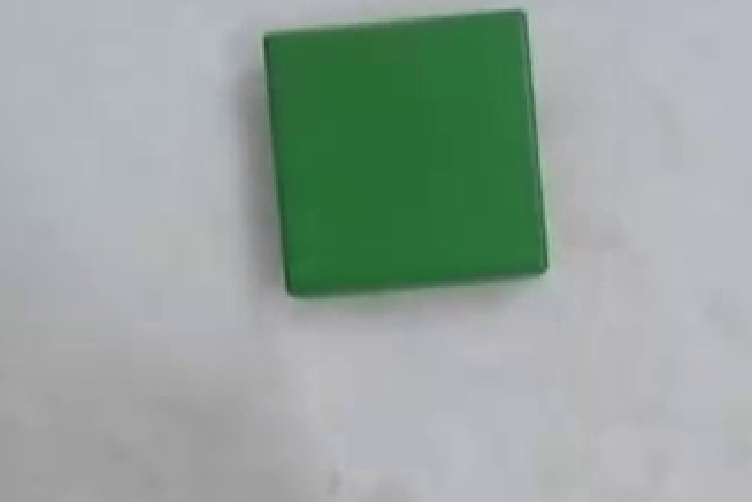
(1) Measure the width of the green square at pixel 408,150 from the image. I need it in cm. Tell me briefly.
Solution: 3.4 centimeters, roughly.
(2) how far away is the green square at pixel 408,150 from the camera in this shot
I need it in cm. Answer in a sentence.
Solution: The green square at pixel 408,150 sits about 13.6 centimeters away.
